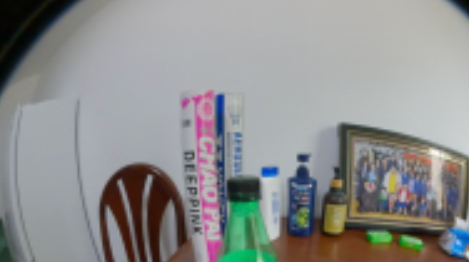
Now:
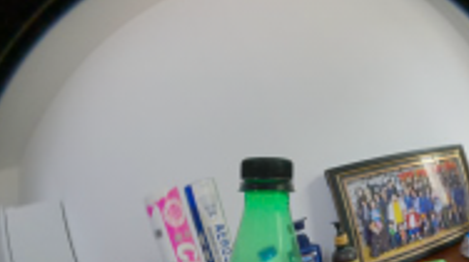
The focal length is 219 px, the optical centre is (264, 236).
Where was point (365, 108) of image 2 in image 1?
[393, 88]
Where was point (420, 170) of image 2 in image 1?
[424, 158]
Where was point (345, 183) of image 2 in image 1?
[353, 140]
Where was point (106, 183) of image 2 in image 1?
[131, 85]
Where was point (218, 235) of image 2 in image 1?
[234, 141]
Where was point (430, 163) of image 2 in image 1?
[436, 157]
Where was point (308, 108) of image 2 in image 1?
[342, 69]
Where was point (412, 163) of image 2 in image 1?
[420, 150]
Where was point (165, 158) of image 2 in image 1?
[197, 73]
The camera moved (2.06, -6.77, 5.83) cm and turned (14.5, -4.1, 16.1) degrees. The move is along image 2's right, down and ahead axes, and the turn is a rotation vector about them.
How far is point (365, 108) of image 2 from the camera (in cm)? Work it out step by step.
In image 1: (393, 88)
Lens distortion: too large to triangulate
Estimated depth: about 59.0 cm
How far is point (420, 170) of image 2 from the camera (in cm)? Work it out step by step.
In image 1: (424, 158)
Lens distortion: too large to triangulate
Estimated depth: about 57.4 cm
